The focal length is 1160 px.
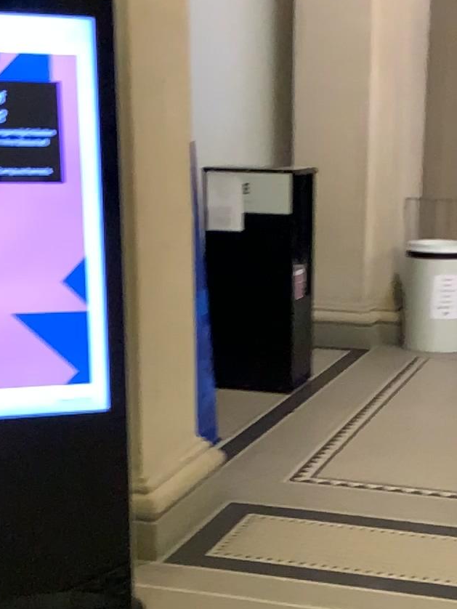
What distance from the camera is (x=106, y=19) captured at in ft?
11.3

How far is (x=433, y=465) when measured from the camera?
4.86 meters

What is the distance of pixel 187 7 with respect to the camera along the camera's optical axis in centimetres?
493

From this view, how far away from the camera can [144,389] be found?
414 cm

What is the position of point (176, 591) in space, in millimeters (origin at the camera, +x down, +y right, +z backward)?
(935, -171, -3728)

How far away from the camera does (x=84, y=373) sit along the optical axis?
11.3 ft

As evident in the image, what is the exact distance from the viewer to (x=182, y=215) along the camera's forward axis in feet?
14.1

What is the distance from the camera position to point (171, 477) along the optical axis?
432 cm

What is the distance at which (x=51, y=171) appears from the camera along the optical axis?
3.34 m

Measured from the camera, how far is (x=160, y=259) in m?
4.18
